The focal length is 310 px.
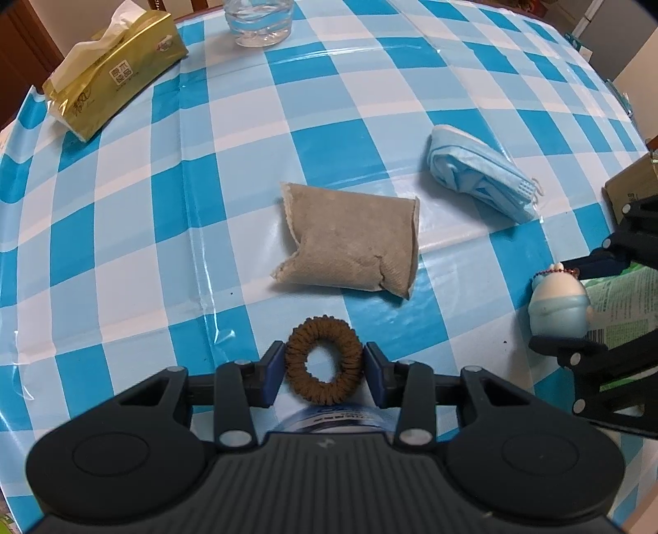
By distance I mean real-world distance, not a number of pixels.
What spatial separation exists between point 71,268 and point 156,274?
3.26 inches

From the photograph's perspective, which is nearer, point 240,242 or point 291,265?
point 291,265

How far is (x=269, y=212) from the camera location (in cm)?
18.5

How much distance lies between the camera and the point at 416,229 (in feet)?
0.57

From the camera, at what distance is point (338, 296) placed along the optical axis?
0.17 meters

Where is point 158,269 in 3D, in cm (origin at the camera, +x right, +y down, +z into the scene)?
(-10.6, -0.3, 17.4)

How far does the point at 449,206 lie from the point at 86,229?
10.39 inches

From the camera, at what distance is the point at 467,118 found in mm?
212

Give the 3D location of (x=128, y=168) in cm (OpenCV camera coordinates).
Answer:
(-15.2, -8.2, 19.0)

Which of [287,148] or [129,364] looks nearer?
[129,364]

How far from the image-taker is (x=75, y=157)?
0.19m

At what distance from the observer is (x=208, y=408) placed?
0.497 ft

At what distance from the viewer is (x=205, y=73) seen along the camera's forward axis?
0.21 meters

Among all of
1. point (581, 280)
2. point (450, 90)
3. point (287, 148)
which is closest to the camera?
point (581, 280)

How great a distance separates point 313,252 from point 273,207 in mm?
48

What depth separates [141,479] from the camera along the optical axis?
0.04m

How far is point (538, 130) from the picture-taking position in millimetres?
217

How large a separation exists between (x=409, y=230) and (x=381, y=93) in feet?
0.41

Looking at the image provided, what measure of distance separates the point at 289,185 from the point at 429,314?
4.42 inches

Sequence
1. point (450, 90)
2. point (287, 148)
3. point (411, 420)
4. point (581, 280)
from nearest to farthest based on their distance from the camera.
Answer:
point (411, 420) → point (581, 280) → point (287, 148) → point (450, 90)

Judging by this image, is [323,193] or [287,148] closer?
[323,193]

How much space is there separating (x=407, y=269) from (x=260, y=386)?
103 millimetres

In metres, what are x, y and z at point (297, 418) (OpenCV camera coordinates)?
(-0.015, 0.075, 0.147)
